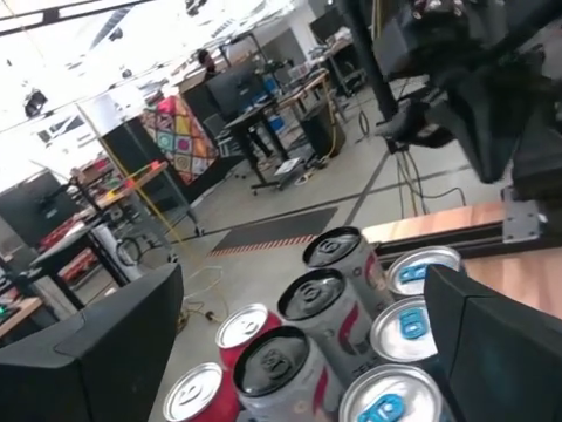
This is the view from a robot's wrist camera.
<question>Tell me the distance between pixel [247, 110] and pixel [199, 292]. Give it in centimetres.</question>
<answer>Around 228.6 centimetres</answer>
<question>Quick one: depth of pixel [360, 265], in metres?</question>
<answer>Around 0.297 metres</answer>
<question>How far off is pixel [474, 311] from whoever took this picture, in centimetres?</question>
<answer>Around 8.1 centimetres</answer>
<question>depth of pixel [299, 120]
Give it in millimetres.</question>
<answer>Around 4628 millimetres</answer>
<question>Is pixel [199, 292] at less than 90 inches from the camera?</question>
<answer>No</answer>
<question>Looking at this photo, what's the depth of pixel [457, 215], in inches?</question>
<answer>Around 31.3 inches</answer>
